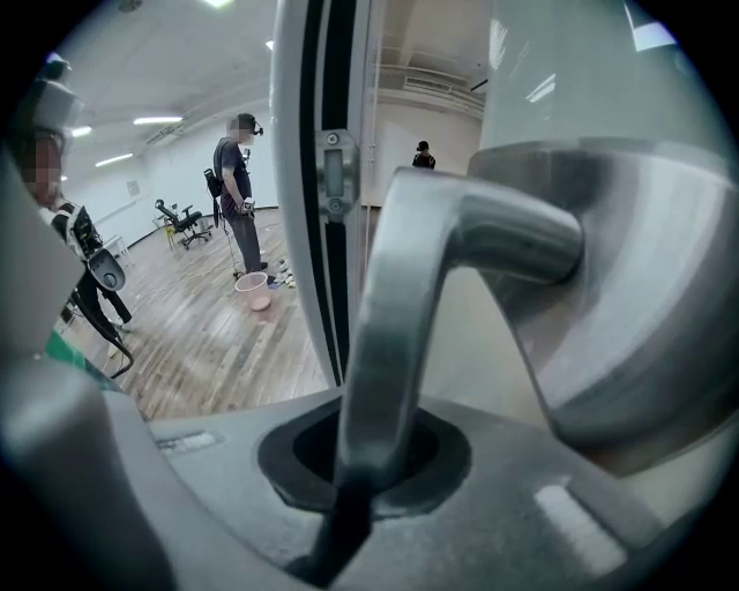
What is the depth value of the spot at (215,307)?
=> About 52.2 inches
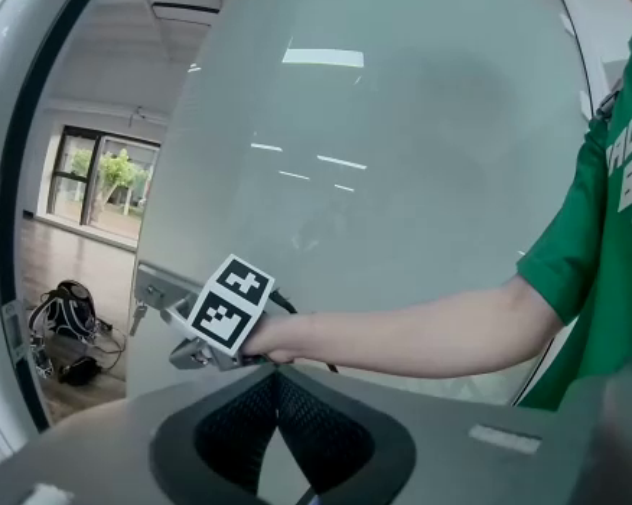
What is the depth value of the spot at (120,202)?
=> About 107.3 inches
